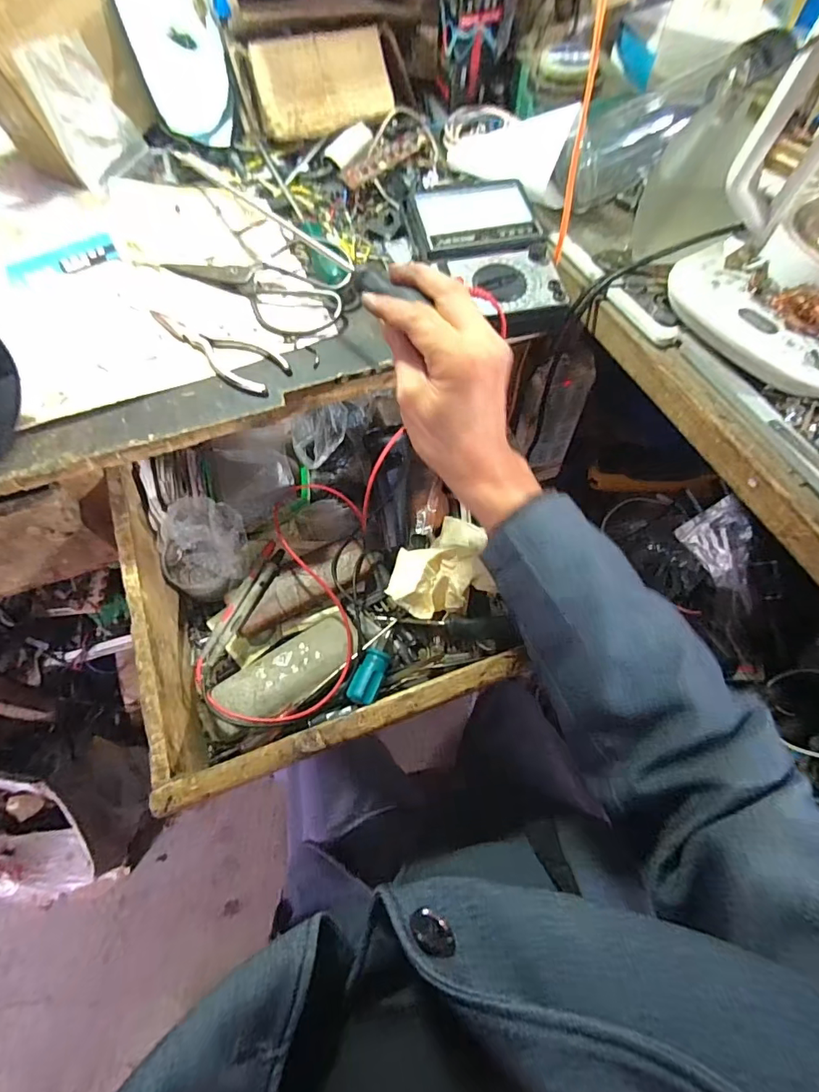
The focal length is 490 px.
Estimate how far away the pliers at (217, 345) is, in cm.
44.0
